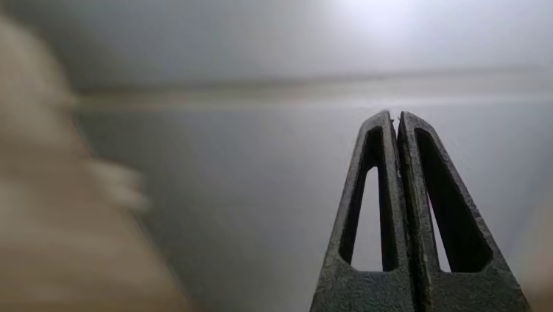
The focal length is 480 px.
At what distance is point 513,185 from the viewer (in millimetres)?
607

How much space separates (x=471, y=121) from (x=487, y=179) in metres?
0.120

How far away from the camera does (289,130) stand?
56.6cm

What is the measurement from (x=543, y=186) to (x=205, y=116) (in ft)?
1.491

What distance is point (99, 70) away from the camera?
1.776 feet

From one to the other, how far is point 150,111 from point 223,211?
0.201 m

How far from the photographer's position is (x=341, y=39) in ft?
1.524

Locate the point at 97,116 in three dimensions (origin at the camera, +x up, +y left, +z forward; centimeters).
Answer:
(4.6, 20.3, 58.9)

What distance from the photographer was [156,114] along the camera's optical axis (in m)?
0.576

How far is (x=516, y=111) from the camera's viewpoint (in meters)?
0.504

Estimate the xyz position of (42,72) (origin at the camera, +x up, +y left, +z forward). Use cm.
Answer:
(9.1, 25.0, 56.2)

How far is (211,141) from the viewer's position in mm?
597

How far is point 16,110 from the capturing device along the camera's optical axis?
24.50 inches

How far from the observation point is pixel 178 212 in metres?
0.726

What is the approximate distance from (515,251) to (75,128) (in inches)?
26.17

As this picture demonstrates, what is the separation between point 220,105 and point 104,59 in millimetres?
126

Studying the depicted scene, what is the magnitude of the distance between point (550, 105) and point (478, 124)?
0.082 metres

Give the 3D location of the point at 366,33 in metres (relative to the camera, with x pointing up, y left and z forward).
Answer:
(0.119, -0.087, 0.456)
